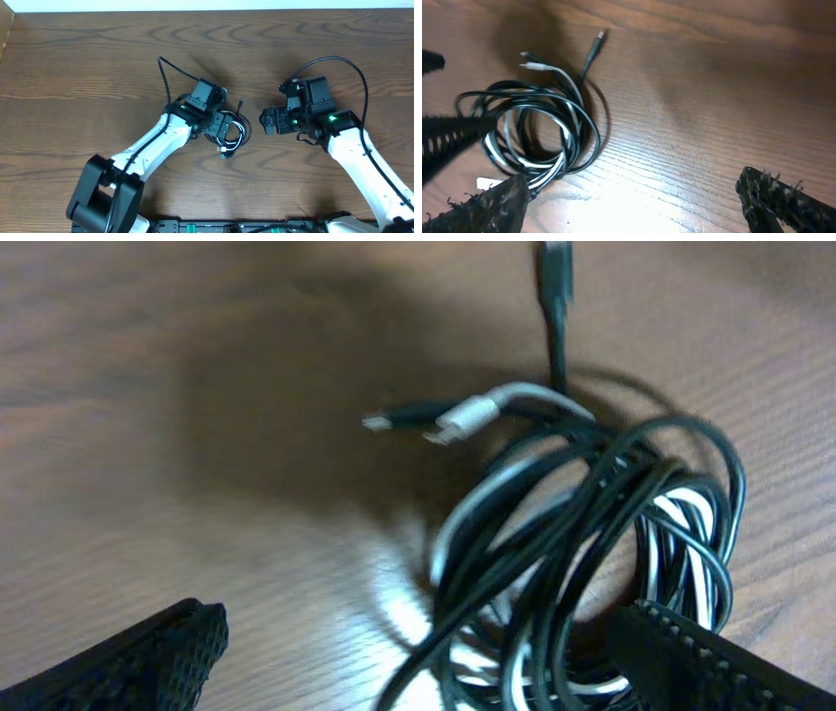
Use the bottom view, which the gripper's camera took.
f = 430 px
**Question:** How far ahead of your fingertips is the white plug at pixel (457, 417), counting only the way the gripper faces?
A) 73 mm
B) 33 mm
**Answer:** A)

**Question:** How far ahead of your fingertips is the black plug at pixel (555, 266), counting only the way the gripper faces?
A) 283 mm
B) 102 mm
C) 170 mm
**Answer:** B)

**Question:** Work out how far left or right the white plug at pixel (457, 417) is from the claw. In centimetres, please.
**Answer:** Right by 1.4 cm

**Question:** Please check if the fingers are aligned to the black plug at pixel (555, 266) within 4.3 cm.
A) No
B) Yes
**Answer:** A)

